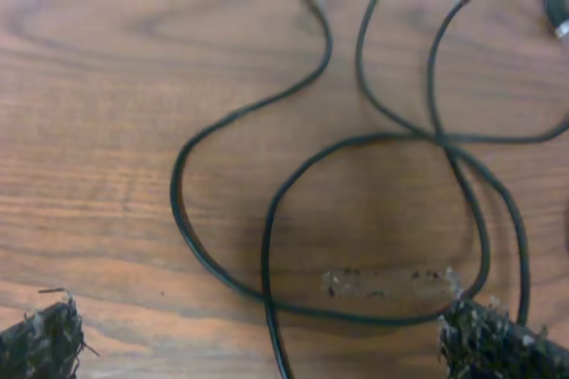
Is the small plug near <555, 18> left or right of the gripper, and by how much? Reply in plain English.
It comes to 253 mm to the right.
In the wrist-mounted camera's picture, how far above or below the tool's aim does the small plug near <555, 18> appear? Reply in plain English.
A correction of 84 mm up.
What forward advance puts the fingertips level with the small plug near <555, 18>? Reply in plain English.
271 mm in the pointing direction.
